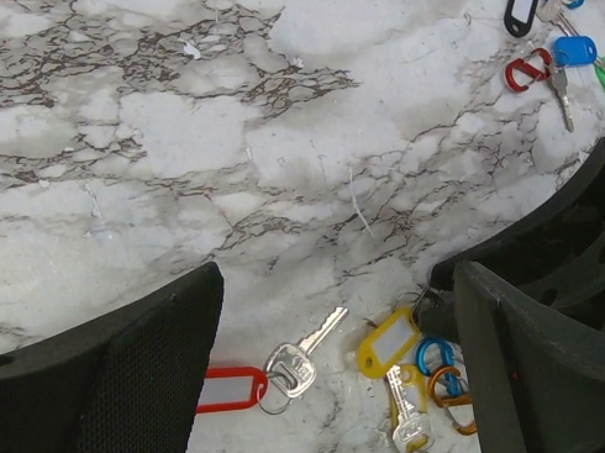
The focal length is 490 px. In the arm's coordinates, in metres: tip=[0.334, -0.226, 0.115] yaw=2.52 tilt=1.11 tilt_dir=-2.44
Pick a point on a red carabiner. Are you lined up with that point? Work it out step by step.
Red carabiner: pixel (520, 64)
Going straight down, the gripper lands at: (252, 282)
Gap right in the picture: about 0.180 m
Gap up in the picture: about 0.152 m
Picture right, in the arm's axes = (cos(yaw), sin(yaw)) = (cos(2.52), sin(2.52)) = (-0.813, 0.582)
Picture up, in the arm's axes = (-sin(yaw), cos(yaw)) = (-0.582, -0.813)
Move = gap right * picture right + gap up * picture up = 0.180 * (-0.813, 0.582) + 0.152 * (-0.582, -0.813) = (-0.235, -0.019) m
New position = tip + move = (0.334, -0.226) + (-0.235, -0.019) = (0.099, -0.245) m
Length of the move = sqrt((-0.235)^2 + (-0.019)^2) = 0.236 m
Lined up (within 0.02 m)? 0.236 >= 0.02, so no
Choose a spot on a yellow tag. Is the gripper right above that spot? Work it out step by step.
Yellow tag: pixel (383, 348)
Going straight down, the gripper lands at: (252, 282)
Gap right in the picture: about 0.070 m
Gap up in the picture: about -0.034 m
Picture right, in the arm's axes = (cos(yaw), sin(yaw)) = (cos(2.52), sin(2.52)) = (-0.813, 0.582)
Picture up, in the arm's axes = (-sin(yaw), cos(yaw)) = (-0.582, -0.813)
Move = gap right * picture right + gap up * picture up = 0.070 * (-0.813, 0.582) + (-0.034) * (-0.582, -0.813) = (-0.037, 0.068) m
New position = tip + move = (0.334, -0.226) + (-0.037, 0.068) = (0.297, -0.158) m
Length of the move = sqrt((-0.037)^2 + 0.068^2) = 0.077 m
Lined up (within 0.02 m)? 0.077 >= 0.02, so no
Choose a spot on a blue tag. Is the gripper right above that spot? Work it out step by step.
Blue tag: pixel (572, 51)
Going straight down, the gripper lands at: (252, 282)
Gap right in the picture: about 0.229 m
Gap up in the picture: about 0.173 m
Picture right, in the arm's axes = (cos(yaw), sin(yaw)) = (cos(2.52), sin(2.52)) = (-0.813, 0.582)
Picture up, in the arm's axes = (-sin(yaw), cos(yaw)) = (-0.582, -0.813)
Move = gap right * picture right + gap up * picture up = 0.229 * (-0.813, 0.582) + 0.173 * (-0.582, -0.813) = (-0.287, -0.007) m
New position = tip + move = (0.334, -0.226) + (-0.287, -0.007) = (0.047, -0.233) m
Length of the move = sqrt((-0.287)^2 + (-0.007)^2) = 0.287 m
Lined up (within 0.02 m)? 0.287 >= 0.02, so no
